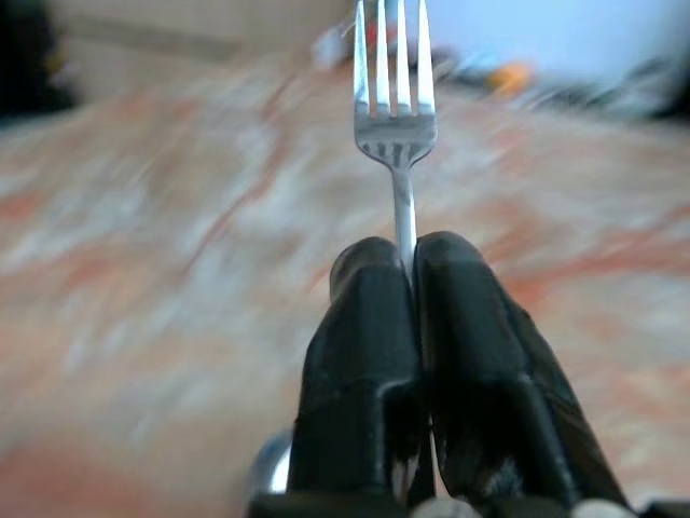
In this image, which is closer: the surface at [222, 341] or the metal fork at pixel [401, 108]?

Pretty sure it's the metal fork at pixel [401, 108].

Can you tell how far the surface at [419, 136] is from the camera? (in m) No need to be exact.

It's about 0.12 m away.

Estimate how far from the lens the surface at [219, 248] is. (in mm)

Approximately 331 mm.

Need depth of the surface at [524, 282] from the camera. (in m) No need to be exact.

Estimated at 0.32 m.

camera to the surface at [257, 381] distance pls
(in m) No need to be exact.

It's 0.23 m away.

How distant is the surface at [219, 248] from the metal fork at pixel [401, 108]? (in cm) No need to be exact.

My estimate is 24 cm.

